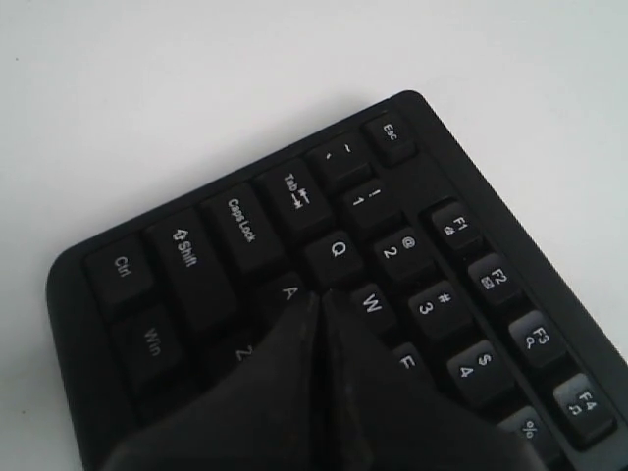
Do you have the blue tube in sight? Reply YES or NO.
NO.
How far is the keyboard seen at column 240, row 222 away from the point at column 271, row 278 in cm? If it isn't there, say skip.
Approx. 2.0 centimetres.
